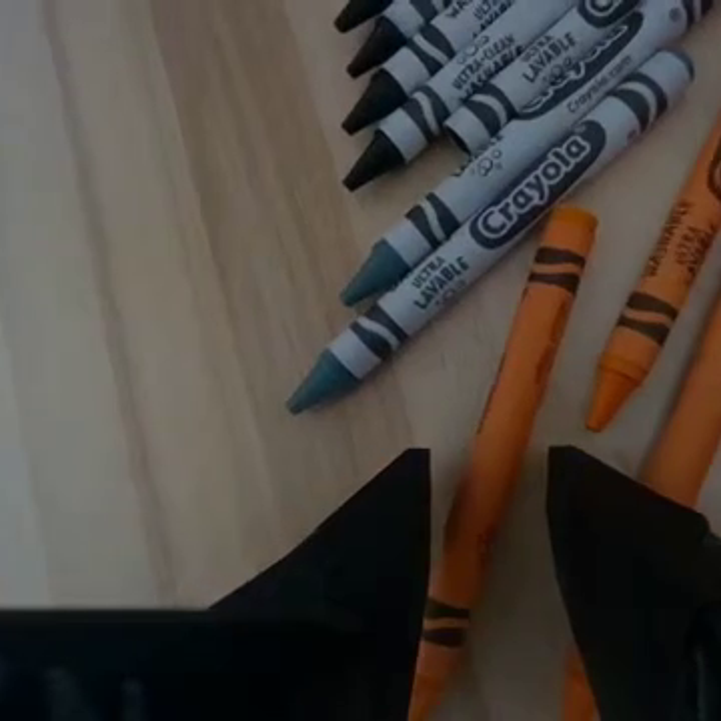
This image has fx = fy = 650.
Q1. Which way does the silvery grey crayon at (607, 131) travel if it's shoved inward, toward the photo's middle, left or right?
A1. left

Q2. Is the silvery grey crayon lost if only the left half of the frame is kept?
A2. yes

